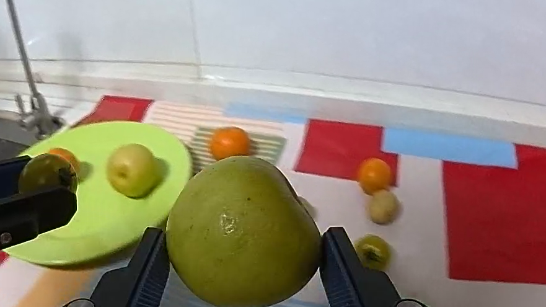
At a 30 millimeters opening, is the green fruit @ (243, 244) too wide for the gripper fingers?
Yes
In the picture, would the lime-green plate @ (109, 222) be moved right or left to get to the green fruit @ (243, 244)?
Right
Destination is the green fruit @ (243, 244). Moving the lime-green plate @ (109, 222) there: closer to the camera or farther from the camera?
Closer
